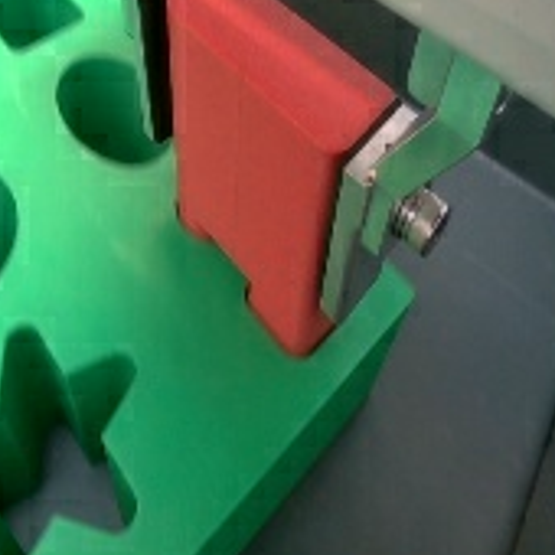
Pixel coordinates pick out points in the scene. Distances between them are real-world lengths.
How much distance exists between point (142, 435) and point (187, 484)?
0.64 inches

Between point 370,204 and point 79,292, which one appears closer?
point 370,204

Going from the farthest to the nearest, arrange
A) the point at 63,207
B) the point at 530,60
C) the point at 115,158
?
the point at 115,158 > the point at 63,207 > the point at 530,60

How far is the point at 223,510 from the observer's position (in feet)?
0.427

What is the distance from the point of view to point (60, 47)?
0.207m

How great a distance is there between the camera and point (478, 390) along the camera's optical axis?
0.715 ft

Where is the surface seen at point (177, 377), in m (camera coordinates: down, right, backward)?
(0.022, -0.029, -0.145)

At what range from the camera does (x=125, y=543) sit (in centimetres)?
12.2

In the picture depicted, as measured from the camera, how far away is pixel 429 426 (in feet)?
0.679

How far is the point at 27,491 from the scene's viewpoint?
16.6 cm

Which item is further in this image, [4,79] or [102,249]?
[4,79]

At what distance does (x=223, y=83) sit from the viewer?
12.6cm

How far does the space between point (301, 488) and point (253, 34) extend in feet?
0.400

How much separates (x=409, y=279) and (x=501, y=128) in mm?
87

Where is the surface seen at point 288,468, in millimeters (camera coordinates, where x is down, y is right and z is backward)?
(45, 3, -160)

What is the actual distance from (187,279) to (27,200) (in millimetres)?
60

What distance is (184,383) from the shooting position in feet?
0.475

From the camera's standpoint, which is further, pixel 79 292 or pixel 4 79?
pixel 4 79

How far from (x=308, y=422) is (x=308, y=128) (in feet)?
0.213

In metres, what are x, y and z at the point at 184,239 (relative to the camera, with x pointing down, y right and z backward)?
(-0.009, -0.031, -0.169)

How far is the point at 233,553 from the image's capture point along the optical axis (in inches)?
6.42

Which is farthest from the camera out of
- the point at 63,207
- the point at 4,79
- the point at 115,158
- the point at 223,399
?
the point at 115,158

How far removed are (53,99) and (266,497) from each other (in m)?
0.137
